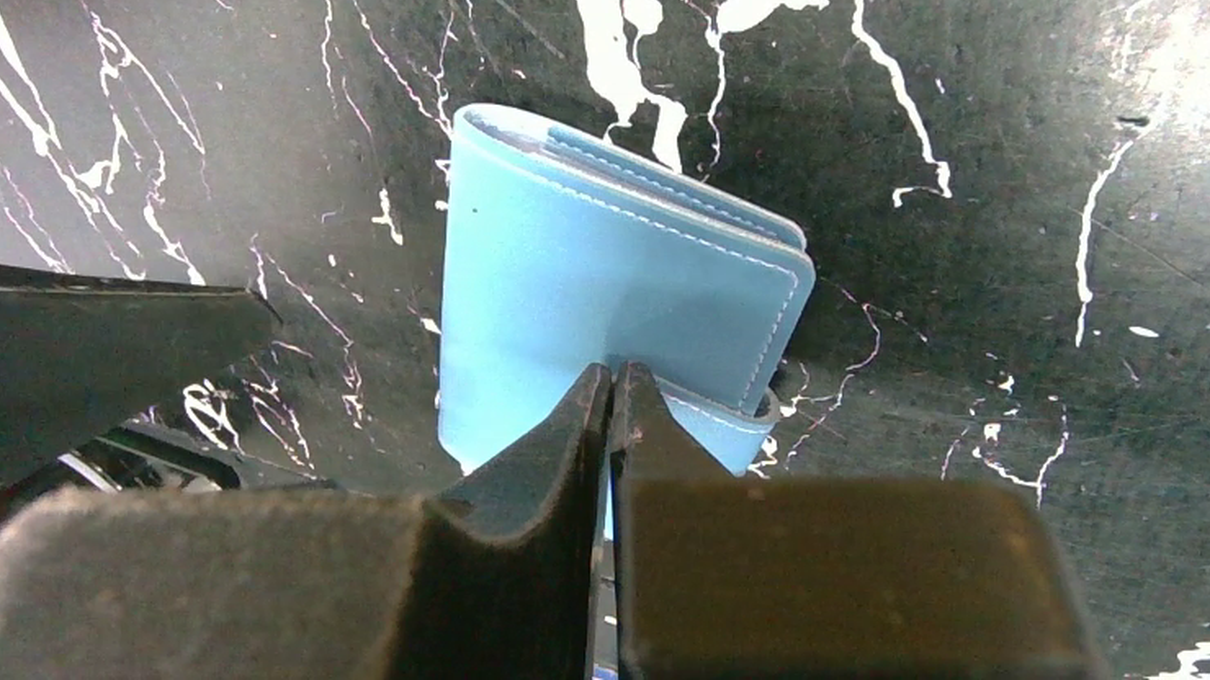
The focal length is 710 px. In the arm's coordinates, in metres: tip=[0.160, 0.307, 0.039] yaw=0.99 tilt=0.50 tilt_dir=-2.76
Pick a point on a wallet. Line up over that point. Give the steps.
Wallet: pixel (615, 267)
Spot straight below the gripper: (657, 315)
Offset right in the image ≈ -0.001 m
Offset up in the image ≈ 0.024 m
Image right, in the arm's axes = (cos(yaw), sin(yaw)) = (cos(0.99), sin(0.99)) = (0.549, 0.836)
Image up, in the arm's axes = (-sin(yaw), cos(yaw)) = (-0.836, 0.549)
Move = offset right · image right + offset up · image up = -0.001 · (0.549, 0.836) + 0.024 · (-0.836, 0.549) = (-0.021, 0.012) m
Goal = tip + move = (0.160, 0.307) + (-0.021, 0.012) = (0.139, 0.319) m
Length of the move = √((-0.021)² + 0.012²) = 0.024 m
Lined up before moving (within 0.02 m)? 0.024 ≥ 0.02, so no
